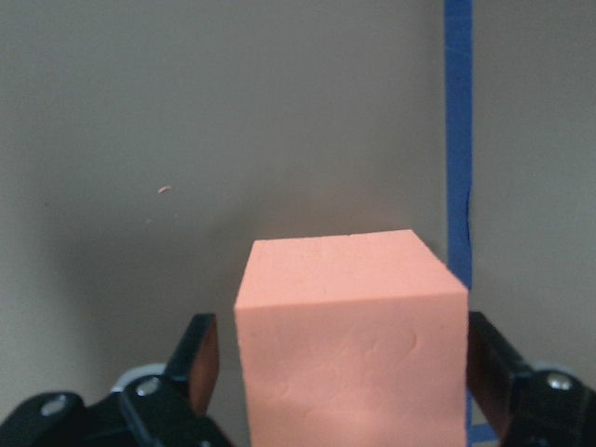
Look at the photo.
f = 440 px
distance camera the point at 24,353
Tell me briefly. Answer: Looks like 7.1 in.
In three-dimensional space, how far apart are the point at 232,115 and the point at 385,150? Tell me briefly. Answer: Straight line: 2.3 in.
what is distance of the point at 428,328 to the camera
Tell me briefly. Answer: It's about 4.6 in away.
Does the camera see the point at 348,237 at a greater distance than the point at 397,323? Answer: Yes
